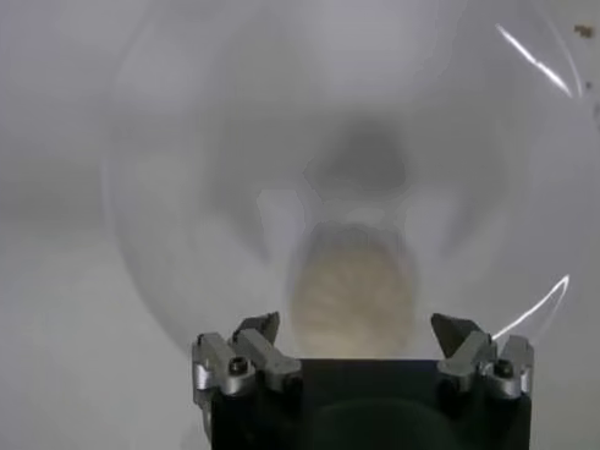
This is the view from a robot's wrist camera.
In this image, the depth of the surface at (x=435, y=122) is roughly 10.6 in.
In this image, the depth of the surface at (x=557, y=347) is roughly 10.8 in.
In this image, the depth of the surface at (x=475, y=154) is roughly 10.6 in.
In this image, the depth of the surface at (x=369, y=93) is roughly 10.5 in.
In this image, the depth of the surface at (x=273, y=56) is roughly 10.4 in.
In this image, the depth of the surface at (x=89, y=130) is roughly 10.8 in.
